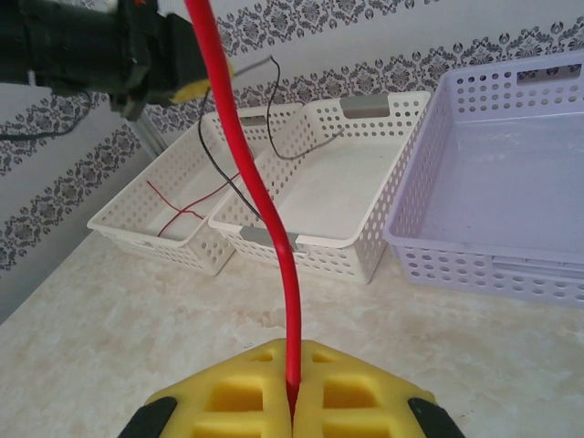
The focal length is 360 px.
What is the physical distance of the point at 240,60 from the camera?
0.681m

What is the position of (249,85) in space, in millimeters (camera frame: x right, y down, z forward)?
(-85, -274, 714)

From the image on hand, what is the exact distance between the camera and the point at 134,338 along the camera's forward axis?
0.471 metres

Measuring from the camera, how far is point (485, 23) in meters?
0.491

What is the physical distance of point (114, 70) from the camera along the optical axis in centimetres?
25.3

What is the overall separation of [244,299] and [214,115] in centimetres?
44.2

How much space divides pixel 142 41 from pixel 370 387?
26.5 centimetres

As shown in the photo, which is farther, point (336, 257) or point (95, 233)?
point (95, 233)

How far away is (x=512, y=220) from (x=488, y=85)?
0.719 feet

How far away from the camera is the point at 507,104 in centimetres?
50.0

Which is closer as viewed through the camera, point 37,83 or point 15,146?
point 37,83

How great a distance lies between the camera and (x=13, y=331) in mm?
581

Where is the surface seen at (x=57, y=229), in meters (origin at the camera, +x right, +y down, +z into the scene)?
(-0.490, 0.014, 0.744)

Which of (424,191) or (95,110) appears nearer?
(424,191)

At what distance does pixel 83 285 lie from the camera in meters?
0.607

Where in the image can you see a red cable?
[279,231]

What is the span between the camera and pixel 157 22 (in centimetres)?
25.3

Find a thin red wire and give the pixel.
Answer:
[182, 211]

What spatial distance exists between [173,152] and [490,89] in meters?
0.551
